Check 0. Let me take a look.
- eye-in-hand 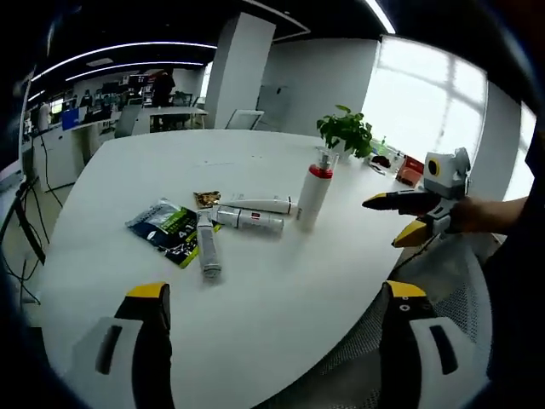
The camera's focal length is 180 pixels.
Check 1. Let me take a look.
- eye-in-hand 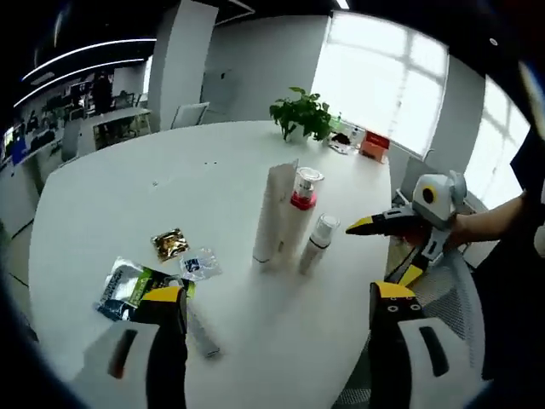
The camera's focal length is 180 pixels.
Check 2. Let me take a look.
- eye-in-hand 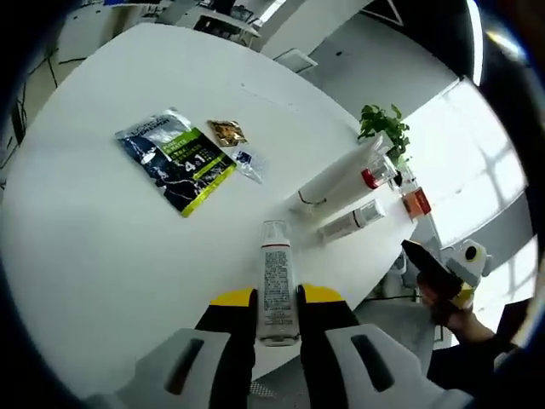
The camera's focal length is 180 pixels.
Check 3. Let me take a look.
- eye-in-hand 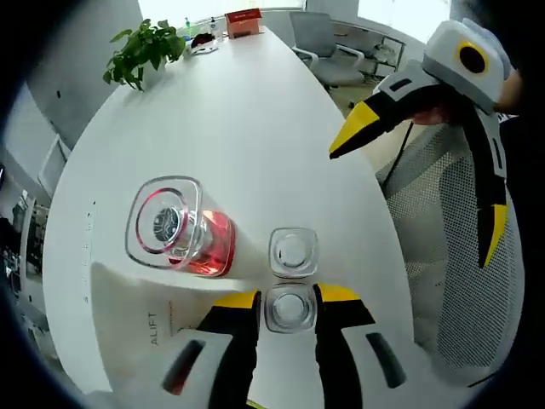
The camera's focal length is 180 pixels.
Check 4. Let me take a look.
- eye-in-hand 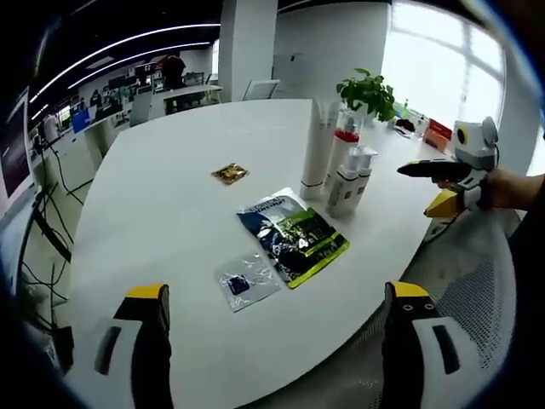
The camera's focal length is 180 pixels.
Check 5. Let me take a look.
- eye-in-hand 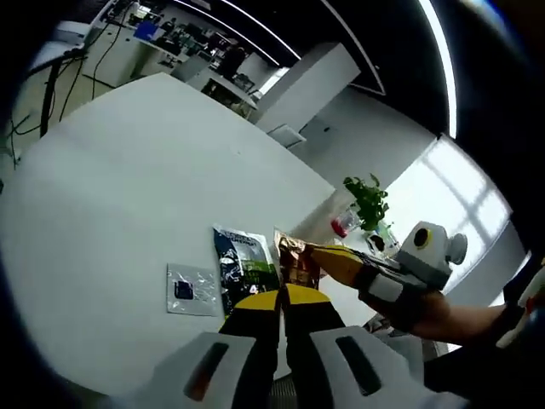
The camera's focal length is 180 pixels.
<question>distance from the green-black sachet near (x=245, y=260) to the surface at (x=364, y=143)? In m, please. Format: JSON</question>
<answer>{"estimate_m": 3.168}</answer>
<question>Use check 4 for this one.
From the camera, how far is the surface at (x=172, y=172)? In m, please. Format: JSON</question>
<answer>{"estimate_m": 0.381}</answer>
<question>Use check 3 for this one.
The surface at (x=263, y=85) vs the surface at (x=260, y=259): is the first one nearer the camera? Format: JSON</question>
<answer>{"estimate": false}</answer>
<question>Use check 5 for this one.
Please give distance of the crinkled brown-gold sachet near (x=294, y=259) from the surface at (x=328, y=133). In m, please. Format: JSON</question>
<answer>{"estimate_m": 3.642}</answer>
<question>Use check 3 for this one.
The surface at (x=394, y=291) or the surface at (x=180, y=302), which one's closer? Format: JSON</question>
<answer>{"estimate": "surface at (x=180, y=302)"}</answer>
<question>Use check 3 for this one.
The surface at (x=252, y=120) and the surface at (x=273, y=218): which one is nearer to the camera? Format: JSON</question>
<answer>{"estimate": "surface at (x=273, y=218)"}</answer>
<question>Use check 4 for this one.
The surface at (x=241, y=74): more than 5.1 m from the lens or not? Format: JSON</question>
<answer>{"estimate": false}</answer>
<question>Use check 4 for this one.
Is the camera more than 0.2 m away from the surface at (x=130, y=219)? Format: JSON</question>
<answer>{"estimate": true}</answer>
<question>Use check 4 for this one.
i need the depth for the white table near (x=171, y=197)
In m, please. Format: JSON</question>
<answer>{"estimate_m": 0.316}</answer>
